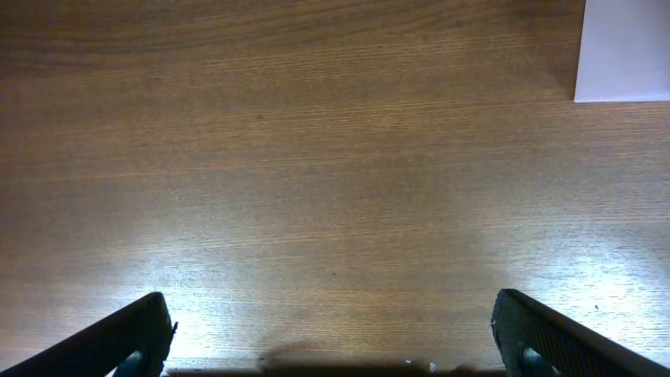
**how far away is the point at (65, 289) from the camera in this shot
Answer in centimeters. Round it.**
approx. 36 cm

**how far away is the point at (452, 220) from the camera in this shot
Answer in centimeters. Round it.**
approx. 30 cm

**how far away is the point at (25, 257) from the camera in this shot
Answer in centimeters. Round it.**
approx. 35 cm

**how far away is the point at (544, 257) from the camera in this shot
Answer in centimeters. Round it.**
approx. 30 cm

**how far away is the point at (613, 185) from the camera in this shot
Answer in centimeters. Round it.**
approx. 28 cm

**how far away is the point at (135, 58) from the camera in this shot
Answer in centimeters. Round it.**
approx. 30 cm

